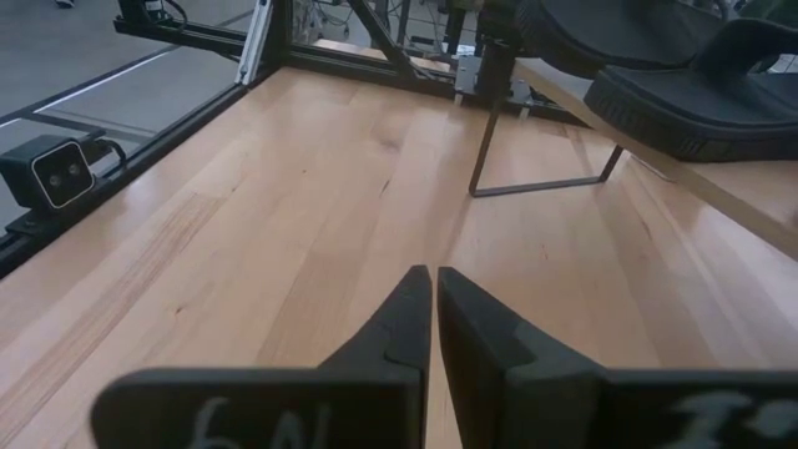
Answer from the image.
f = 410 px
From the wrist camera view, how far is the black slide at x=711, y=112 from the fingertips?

The fingertips are 20.5 centimeters from the black slide at x=711, y=112.

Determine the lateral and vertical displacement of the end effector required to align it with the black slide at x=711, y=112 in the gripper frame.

The sideways and vertical offset from the gripper's axis to the black slide at x=711, y=112 is 15.7 centimeters to the right and 3.6 centimeters up.

